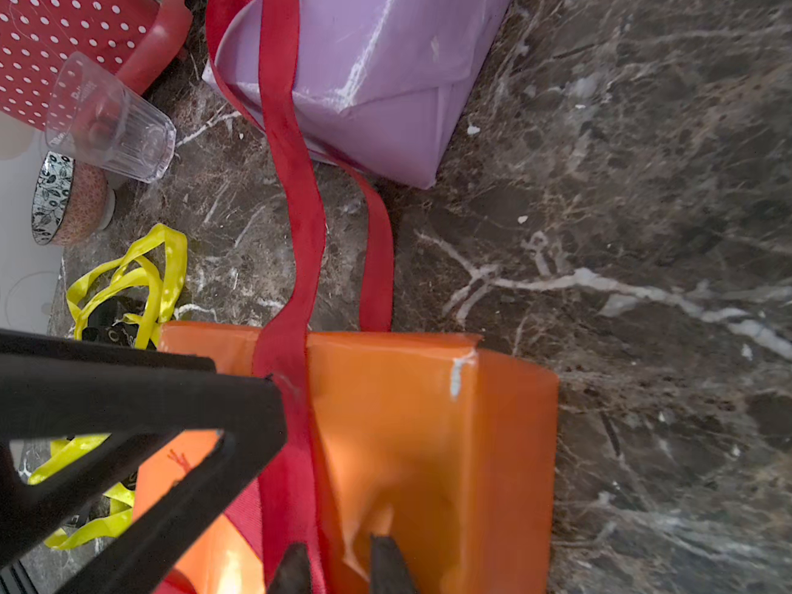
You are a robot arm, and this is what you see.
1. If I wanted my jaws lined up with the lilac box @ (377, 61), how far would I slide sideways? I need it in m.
Right: 0.014 m.
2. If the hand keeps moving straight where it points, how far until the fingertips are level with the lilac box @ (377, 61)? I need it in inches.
5.3 in.
